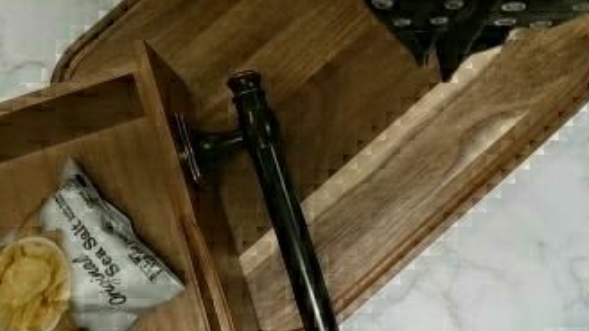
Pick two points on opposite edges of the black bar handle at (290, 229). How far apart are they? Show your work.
Physical span ≈ 2.0 cm
Edge pixels: (277, 234), (306, 225)
Span in pixels = √((306 - 277)² + (234 - 225)²) = 30 px
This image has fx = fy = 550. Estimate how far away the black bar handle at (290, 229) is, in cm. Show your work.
Depth = focal length · physical span / span in pixels = 550 · 2.0 / 30 = 36.7 cm
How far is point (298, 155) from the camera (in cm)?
43.6
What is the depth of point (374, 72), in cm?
44.2
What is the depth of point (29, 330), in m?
0.363
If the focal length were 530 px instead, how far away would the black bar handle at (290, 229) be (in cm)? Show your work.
Depth = focal length · physical span / span in pixels = 530 · 2.0 / 30 = 35.3 cm
